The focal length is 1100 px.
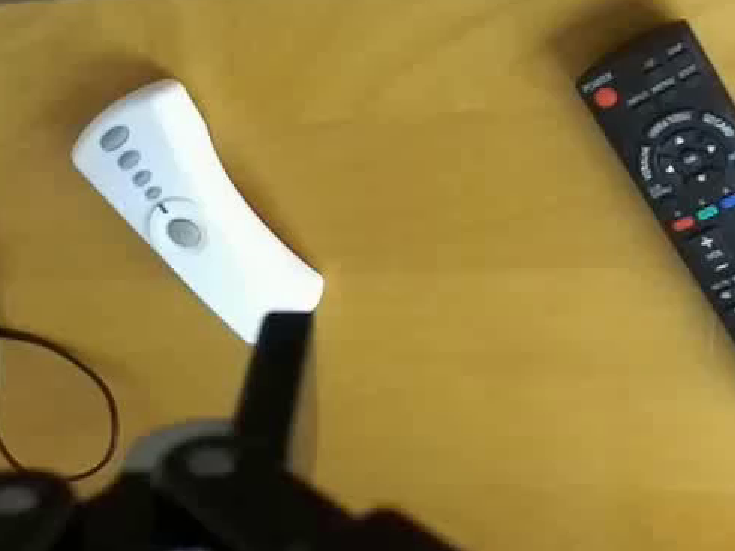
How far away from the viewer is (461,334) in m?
0.528

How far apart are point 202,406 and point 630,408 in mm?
224

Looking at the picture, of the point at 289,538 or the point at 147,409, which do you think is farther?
the point at 147,409

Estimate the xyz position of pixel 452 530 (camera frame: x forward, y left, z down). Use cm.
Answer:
(58.4, -4.5, 13.5)

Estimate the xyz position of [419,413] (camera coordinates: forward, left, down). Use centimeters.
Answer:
(55.5, -2.7, 7.0)

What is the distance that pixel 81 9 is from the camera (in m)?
0.500

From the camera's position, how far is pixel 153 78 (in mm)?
507

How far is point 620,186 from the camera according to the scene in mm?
472

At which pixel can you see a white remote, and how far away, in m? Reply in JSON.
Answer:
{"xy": [204, 211], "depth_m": 0.494}

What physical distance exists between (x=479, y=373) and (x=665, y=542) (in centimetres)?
13.0

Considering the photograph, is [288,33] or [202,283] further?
[202,283]

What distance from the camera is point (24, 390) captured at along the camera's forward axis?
0.617 m

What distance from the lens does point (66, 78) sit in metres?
0.519

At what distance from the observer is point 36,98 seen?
528 millimetres

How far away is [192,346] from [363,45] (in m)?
0.192

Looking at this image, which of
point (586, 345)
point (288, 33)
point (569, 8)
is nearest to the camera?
point (569, 8)

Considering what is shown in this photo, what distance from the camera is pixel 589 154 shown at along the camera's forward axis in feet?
1.541

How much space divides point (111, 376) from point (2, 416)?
0.080 metres
